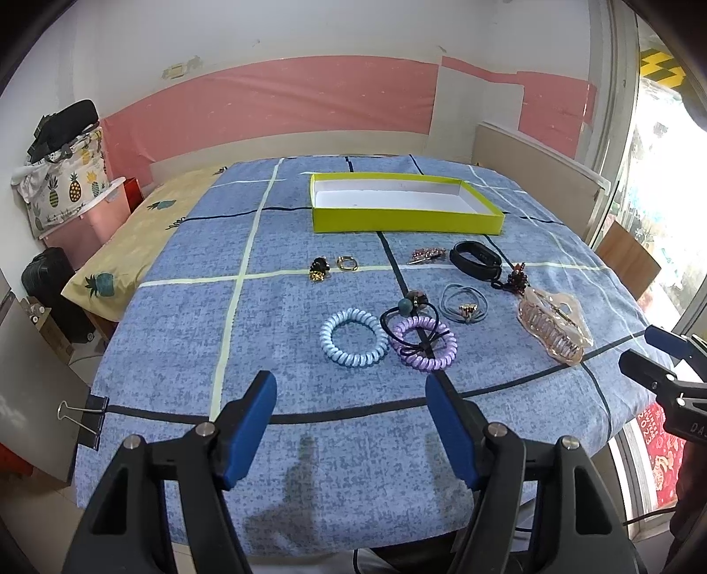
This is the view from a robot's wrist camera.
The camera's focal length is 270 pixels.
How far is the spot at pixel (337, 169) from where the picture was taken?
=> Maybe 51.3 cm.
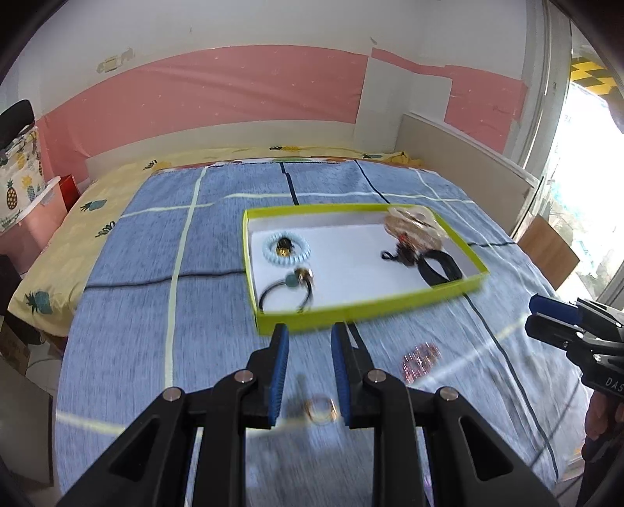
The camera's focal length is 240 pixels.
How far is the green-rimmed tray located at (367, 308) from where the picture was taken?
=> Maybe 19.6 cm.
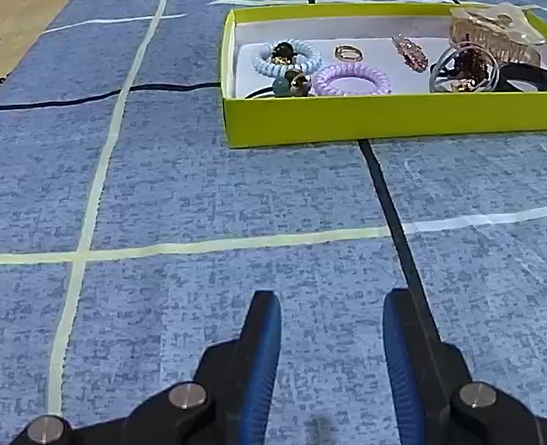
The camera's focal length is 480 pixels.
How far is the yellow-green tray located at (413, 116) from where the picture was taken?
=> Maybe 27.5 cm.
